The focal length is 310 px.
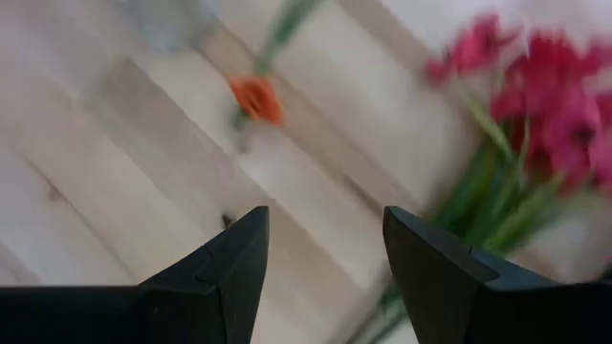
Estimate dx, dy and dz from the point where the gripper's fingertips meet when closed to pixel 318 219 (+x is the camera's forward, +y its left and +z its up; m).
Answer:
(0.080, 0.002, -0.011)

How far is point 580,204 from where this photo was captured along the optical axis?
0.182 meters

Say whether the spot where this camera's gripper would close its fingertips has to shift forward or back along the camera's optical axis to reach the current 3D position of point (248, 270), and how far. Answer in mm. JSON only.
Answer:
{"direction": "back", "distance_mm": 30}

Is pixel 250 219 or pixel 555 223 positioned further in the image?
pixel 555 223

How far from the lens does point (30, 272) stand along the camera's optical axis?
194 millimetres

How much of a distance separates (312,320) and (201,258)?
14.1 cm

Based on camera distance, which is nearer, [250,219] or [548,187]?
[250,219]

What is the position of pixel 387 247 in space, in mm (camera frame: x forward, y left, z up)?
(102, -27, -25)

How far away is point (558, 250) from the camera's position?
183mm

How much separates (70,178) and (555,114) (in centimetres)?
27.2

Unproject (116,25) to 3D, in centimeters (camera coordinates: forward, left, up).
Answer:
(19.5, 11.9, 9.1)

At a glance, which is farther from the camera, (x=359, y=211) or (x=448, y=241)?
(x=359, y=211)

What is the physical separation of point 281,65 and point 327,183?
0.077m

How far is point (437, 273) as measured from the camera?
0.072m

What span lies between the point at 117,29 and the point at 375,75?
0.164m

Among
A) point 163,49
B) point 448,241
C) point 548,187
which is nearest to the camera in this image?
point 448,241

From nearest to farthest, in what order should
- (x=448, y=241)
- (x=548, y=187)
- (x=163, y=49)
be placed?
(x=448, y=241)
(x=548, y=187)
(x=163, y=49)

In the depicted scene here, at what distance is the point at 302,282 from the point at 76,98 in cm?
18.1

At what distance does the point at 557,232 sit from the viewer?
0.601ft

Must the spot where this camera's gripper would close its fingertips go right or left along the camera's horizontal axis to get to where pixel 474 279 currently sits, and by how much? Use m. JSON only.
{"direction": "right", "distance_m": 0.022}

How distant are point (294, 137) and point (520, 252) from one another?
0.152 metres

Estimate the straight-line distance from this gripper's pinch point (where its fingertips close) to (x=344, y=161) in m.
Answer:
0.084

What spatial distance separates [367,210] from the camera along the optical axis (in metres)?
0.188

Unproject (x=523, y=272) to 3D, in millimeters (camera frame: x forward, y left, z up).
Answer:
(63, -44, -21)

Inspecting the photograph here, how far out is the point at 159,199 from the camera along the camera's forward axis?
0.192m

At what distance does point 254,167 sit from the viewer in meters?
0.191

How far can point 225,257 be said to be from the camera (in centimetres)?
7.0
